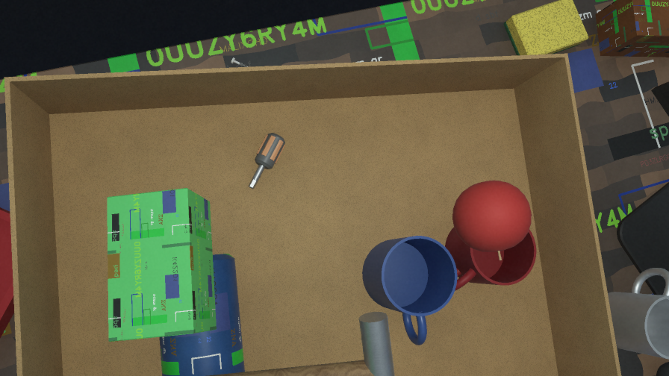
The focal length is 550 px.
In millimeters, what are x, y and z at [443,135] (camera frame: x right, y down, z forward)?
(143, -69, 722)

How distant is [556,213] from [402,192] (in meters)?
0.191

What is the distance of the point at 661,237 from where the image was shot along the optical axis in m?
0.755

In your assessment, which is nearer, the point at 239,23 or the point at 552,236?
the point at 552,236

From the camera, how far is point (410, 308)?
25.61 inches

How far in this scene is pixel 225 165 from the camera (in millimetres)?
664

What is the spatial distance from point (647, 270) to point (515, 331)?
0.622ft

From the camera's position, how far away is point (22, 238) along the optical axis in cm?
51.6

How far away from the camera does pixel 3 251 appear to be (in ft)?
1.987

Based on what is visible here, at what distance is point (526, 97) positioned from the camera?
2.370 feet

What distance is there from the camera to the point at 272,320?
650 mm

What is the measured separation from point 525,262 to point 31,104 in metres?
0.580

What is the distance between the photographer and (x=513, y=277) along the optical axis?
0.652m

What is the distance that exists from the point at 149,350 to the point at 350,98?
0.387 meters

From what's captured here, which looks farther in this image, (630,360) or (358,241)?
(630,360)

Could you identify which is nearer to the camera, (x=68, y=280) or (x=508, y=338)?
(x=68, y=280)

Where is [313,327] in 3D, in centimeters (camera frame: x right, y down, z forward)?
(-2.5, 16.7, 65.8)

